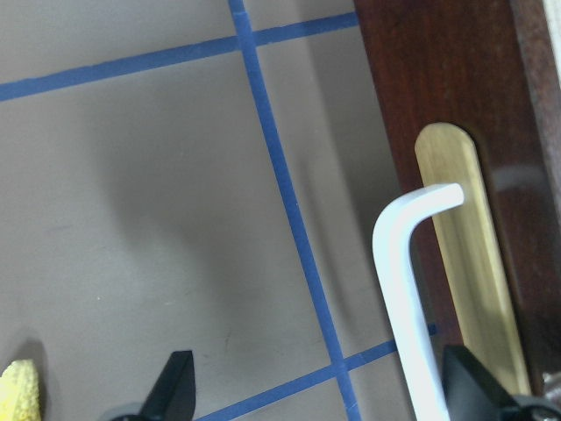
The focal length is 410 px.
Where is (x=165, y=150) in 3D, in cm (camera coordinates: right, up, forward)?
(-7.5, 3.9, 26.0)

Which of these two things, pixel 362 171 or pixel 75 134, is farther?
pixel 362 171

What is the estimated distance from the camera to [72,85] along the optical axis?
0.245 m

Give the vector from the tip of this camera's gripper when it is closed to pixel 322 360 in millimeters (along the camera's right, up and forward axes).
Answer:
(16, -49, 132)

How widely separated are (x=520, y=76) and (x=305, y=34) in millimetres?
192

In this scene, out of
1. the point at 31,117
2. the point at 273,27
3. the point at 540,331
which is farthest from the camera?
the point at 273,27

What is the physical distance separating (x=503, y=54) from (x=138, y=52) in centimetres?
21.3

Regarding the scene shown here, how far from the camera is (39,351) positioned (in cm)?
24.8

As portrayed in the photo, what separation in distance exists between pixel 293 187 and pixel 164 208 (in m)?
0.087

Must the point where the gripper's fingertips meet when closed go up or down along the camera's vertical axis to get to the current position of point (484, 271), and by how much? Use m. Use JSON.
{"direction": "up", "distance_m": 0.036}

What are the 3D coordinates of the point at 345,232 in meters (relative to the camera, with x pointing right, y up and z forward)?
(0.045, -0.015, 0.293)

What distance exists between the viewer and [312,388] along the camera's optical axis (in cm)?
29.2

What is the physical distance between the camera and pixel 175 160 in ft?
0.859

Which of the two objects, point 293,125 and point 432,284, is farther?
point 293,125

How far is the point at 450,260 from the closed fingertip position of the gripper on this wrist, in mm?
67

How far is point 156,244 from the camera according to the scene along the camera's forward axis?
261mm

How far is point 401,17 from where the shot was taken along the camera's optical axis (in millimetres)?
152

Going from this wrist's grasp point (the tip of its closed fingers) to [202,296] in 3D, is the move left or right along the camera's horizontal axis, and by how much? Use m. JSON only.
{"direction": "left", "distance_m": 0.066}

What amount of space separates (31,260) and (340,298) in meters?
0.202

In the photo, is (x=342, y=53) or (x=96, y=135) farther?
(x=342, y=53)

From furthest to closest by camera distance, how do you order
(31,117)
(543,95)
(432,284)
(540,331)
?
(31,117) → (432,284) → (540,331) → (543,95)

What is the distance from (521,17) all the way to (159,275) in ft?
0.755

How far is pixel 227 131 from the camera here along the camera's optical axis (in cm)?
26.9

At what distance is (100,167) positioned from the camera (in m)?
0.251

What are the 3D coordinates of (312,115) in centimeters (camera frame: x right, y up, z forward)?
(2.1, 6.7, 28.2)

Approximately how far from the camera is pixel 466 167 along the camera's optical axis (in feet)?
0.452

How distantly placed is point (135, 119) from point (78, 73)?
0.138 feet
